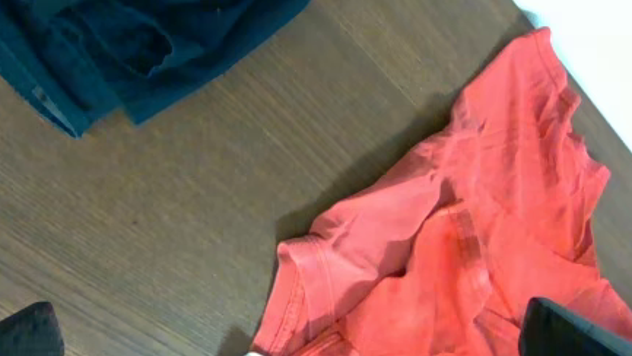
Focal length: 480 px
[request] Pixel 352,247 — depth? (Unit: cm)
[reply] 34.9cm
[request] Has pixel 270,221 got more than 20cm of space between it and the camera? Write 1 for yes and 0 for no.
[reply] 1
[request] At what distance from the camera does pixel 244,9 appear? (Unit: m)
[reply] 0.282m
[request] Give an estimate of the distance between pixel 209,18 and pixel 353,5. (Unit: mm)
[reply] 133mm
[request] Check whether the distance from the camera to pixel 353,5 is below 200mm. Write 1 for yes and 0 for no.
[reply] 0
